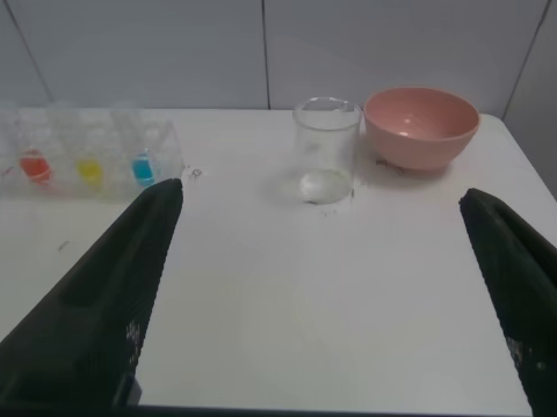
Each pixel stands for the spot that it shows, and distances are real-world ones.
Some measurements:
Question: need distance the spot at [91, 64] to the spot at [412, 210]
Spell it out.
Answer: Five hundred seventy millimetres.

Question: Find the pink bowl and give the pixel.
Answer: [421, 125]

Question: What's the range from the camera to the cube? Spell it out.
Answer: Not visible.

